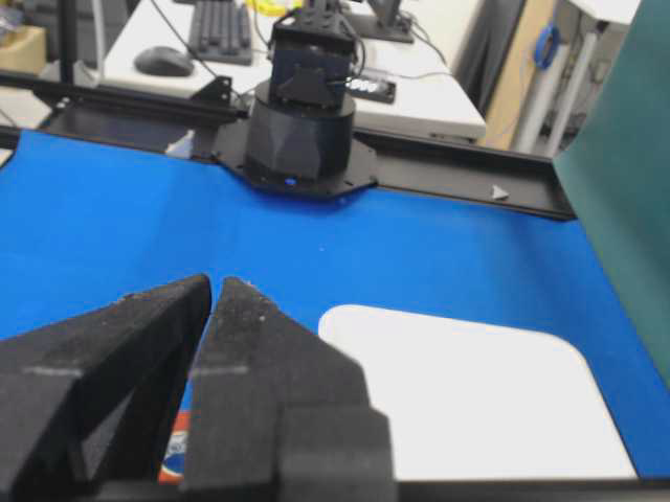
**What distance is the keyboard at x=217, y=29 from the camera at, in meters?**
The camera is 1.258 m from the keyboard at x=217, y=29.

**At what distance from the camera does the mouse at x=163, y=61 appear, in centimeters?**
I'd estimate 106.4 cm.

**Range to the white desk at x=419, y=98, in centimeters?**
Its depth is about 119.6 cm.

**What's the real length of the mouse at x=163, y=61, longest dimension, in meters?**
About 0.089 m, I think.

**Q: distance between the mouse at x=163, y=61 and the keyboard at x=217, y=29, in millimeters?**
I'd say 232 mm.

